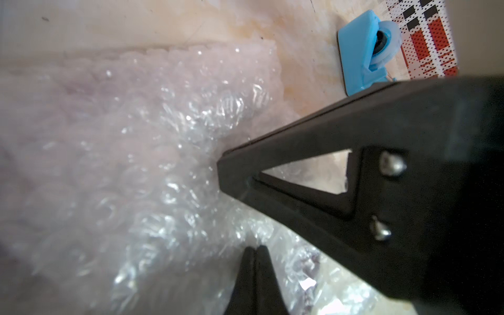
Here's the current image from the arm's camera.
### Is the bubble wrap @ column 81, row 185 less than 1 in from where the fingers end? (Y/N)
N

